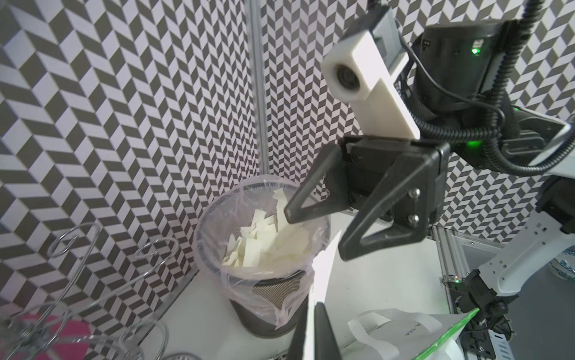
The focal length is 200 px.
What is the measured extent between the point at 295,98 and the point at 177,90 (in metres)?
0.361

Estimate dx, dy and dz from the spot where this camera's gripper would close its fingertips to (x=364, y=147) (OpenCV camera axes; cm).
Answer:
(5.1, -8.7, 7.7)

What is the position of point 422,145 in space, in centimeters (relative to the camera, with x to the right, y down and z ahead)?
(9.0, -3.5, 15.5)

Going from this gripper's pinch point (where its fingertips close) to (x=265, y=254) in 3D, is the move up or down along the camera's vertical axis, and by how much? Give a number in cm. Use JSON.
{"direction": "down", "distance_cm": 7.0}

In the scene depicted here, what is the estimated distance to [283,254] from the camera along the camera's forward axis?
416 millimetres

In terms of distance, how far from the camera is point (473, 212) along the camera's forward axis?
0.688m

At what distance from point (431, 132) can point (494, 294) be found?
0.472 meters

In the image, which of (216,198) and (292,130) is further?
(292,130)

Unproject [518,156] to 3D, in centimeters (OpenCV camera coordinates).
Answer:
(21.0, -3.5, 19.8)

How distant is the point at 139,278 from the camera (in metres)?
0.399

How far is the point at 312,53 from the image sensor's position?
1.925ft

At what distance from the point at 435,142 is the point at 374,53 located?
74mm

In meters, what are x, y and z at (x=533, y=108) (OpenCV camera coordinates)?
(0.572, -0.203, 0.502)

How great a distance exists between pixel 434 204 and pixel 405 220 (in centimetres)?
2.4

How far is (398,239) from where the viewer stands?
151mm

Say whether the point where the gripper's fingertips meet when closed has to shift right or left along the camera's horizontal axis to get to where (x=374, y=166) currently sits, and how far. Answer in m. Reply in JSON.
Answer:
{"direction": "right", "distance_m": 0.060}

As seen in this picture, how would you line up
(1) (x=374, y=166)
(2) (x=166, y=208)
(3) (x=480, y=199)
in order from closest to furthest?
1. (1) (x=374, y=166)
2. (2) (x=166, y=208)
3. (3) (x=480, y=199)

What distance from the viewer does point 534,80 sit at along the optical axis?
47.4 cm

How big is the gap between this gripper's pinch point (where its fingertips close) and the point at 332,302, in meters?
0.504

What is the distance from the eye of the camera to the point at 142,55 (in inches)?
13.45

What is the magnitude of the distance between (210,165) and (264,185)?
0.214 m

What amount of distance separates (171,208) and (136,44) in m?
0.302

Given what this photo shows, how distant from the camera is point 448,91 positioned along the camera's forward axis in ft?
0.575

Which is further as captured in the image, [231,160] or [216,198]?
[231,160]

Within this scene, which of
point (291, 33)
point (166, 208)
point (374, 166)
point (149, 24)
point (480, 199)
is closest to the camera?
point (374, 166)

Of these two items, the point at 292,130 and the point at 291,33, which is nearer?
the point at 291,33

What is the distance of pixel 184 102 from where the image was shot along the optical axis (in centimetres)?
43.7
